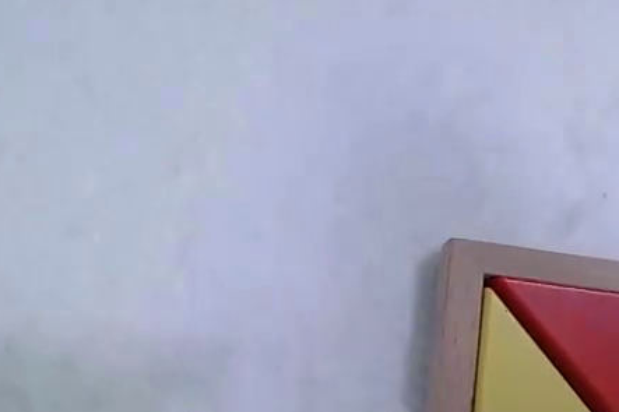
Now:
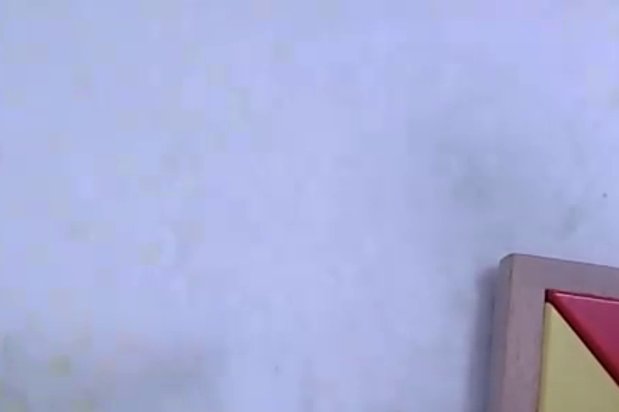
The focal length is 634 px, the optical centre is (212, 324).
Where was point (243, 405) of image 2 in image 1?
[243, 407]
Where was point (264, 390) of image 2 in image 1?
[263, 392]
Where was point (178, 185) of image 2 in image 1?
[178, 187]
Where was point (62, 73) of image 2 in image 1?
[63, 74]
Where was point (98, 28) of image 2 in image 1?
[99, 30]
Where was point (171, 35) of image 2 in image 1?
[172, 38]
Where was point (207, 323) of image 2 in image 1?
[207, 325]
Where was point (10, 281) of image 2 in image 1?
[11, 282]
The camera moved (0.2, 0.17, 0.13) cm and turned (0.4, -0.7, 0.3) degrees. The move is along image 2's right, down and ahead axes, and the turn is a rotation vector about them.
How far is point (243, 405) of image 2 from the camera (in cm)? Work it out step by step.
In image 1: (243, 407)
Lens distortion: small
Corrected for the turn = (243, 407) rotated by (-0.4, 0.7, -0.3) degrees = (251, 411)
Parallax in x = 251 - 243 = 8 px, too small to triangulate
Depth ≈ 16.6 cm
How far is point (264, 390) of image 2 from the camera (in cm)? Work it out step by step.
In image 1: (263, 392)
Lens distortion: small
Corrected for the turn = (263, 392) rotated by (-0.4, 0.7, -0.3) degrees = (271, 396)
Parallax in x = 271 - 264 = 7 px, too small to triangulate
Depth ≈ 16.6 cm
